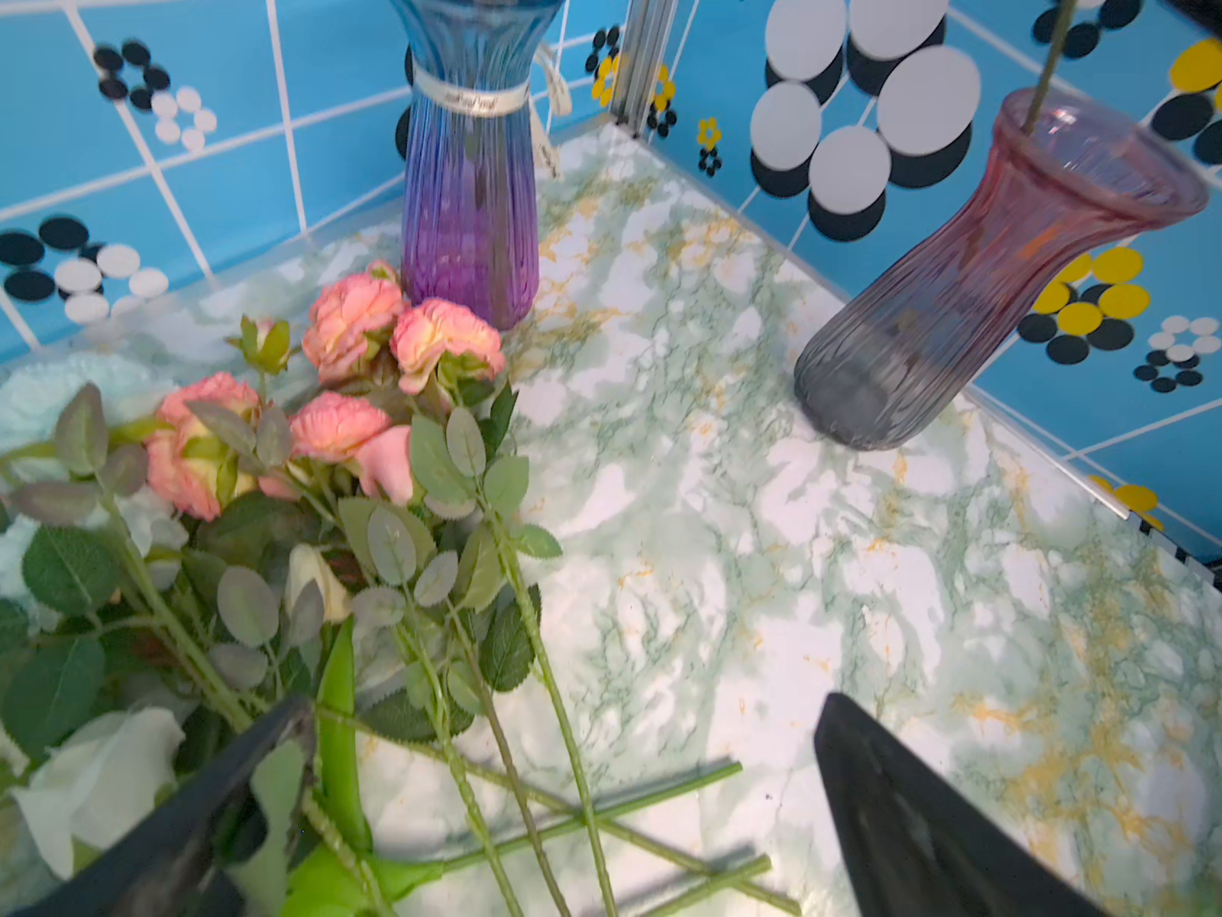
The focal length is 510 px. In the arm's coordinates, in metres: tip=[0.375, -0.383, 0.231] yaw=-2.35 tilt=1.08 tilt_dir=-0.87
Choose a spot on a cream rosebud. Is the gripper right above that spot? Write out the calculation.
Cream rosebud: pixel (98, 779)
Spot straight below the gripper: (491, 777)
Offset right in the picture ≈ -0.156 m
Offset up in the picture ≈ -0.003 m
Picture right, in the arm's axes = (cos(yaw), sin(yaw)) = (cos(-2.35), sin(-2.35)) = (-0.703, -0.711)
Picture up, in the arm's axes = (-sin(yaw), cos(yaw)) = (0.711, -0.703)
Move = offset right * picture right + offset up * picture up = -0.156 * (-0.703, -0.711) + (-0.003) * (0.711, -0.703) = (0.108, 0.113) m
Target = tip + move = (0.375, -0.383) + (0.108, 0.113) = (0.483, -0.270) m
Length of the move = sqrt(0.108^2 + 0.113^2) = 0.156 m
Lined up (within 0.02 m)? 0.156 >= 0.02, so no
